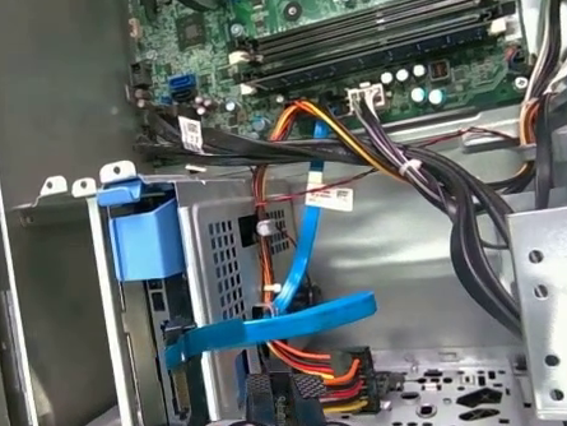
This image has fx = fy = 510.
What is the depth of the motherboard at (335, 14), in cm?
32.8
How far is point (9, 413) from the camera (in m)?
0.214
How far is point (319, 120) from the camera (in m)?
0.277
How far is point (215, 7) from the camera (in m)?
0.316
